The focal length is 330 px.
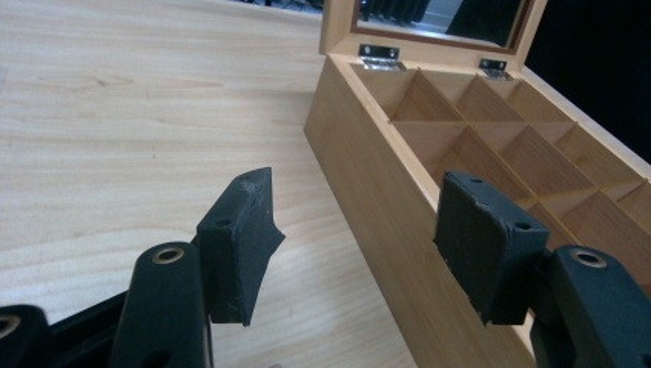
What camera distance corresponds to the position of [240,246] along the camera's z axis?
0.075m

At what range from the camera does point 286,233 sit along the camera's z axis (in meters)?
0.217

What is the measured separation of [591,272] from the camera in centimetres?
6.3

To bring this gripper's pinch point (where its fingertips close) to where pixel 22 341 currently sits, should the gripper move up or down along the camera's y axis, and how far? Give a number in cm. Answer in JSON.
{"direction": "down", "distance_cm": 1.7}

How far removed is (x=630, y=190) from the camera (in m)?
0.249

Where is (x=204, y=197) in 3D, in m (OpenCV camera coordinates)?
(-0.078, 0.009, 0.218)

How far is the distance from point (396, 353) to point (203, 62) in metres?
0.299

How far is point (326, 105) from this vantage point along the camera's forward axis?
25.0cm

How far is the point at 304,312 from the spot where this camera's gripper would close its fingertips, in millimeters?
100

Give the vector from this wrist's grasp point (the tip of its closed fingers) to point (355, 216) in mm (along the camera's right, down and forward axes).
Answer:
(11, 16, 115)

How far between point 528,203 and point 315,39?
0.335 metres

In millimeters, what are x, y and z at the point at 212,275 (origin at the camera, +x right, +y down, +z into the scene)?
(-25, 21, 75)

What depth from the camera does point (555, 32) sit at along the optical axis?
1.288 m

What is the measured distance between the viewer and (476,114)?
30.2 centimetres

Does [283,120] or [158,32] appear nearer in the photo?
[283,120]

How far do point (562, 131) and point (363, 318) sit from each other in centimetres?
24.8

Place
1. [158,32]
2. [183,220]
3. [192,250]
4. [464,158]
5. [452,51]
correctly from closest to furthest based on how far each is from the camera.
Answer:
[192,250], [183,220], [464,158], [452,51], [158,32]

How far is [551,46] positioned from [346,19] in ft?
4.707

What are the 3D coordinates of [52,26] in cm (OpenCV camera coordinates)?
(-24.0, -13.9, 29.2)

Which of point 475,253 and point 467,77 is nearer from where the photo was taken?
point 475,253

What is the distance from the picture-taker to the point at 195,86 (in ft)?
0.962

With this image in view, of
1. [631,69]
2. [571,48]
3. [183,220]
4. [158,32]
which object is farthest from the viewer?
[571,48]

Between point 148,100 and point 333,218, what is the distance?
0.176 meters

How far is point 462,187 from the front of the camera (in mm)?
91

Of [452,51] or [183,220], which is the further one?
[452,51]

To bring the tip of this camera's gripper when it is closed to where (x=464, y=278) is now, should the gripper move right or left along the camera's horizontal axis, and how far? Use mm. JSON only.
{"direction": "right", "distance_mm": 27}

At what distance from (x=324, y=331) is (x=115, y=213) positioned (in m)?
0.137
